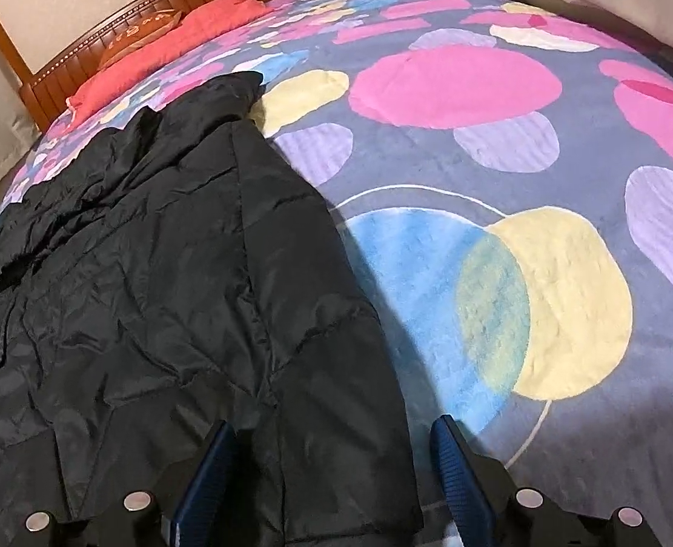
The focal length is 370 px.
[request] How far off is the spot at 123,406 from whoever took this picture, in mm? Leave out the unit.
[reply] 140
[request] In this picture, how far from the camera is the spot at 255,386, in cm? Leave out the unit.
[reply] 13.4
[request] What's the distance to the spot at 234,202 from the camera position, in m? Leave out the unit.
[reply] 0.202
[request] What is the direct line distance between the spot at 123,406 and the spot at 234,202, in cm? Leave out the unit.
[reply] 12.3
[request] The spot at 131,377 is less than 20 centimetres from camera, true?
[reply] Yep
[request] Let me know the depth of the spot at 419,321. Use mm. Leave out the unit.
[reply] 138
